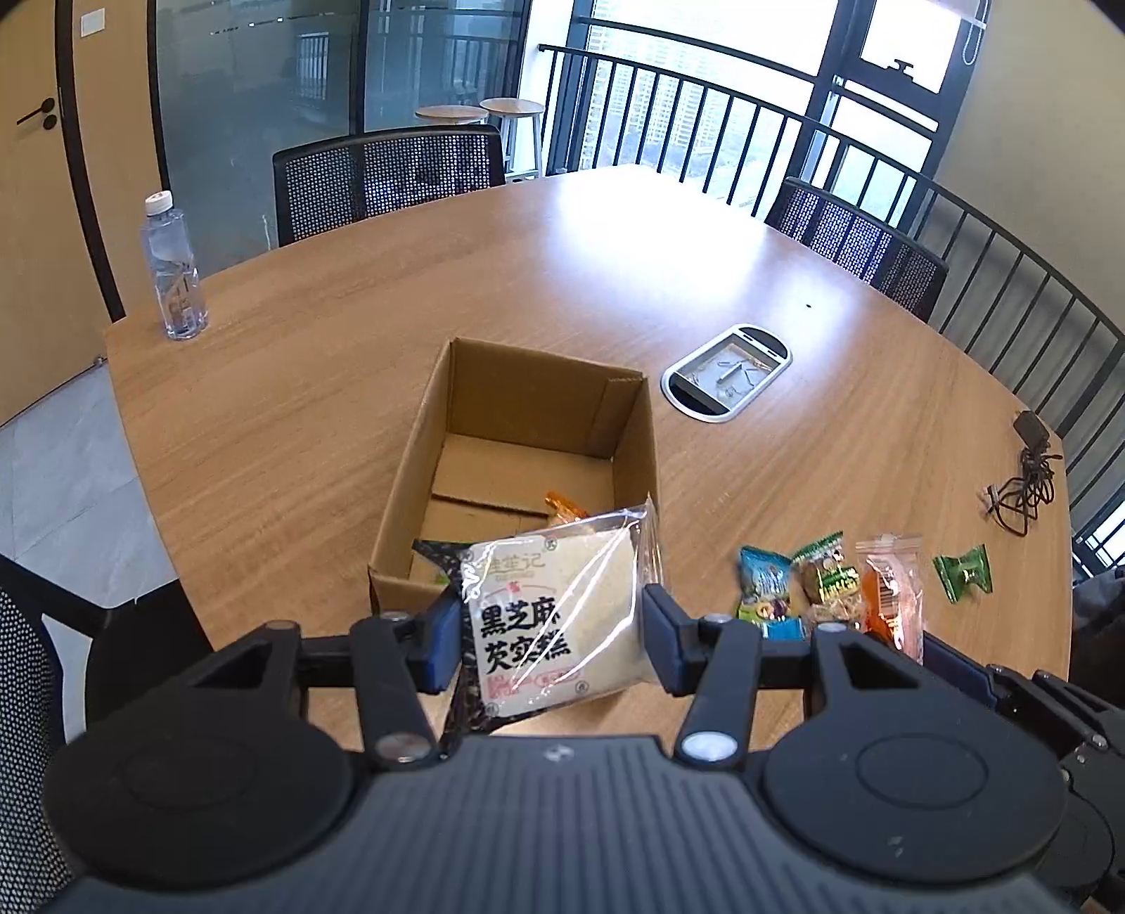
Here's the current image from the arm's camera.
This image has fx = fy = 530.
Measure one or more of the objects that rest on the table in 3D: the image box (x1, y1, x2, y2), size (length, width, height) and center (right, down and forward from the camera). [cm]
blue snack bag: [738, 546, 792, 626]; [6.0, 4.5, 1.8]; [15.6, 10.1, 37.8] cm
green snack bag: [792, 531, 845, 604]; [5.7, 4.9, 2.6]; [22.1, 9.4, 39.3] cm

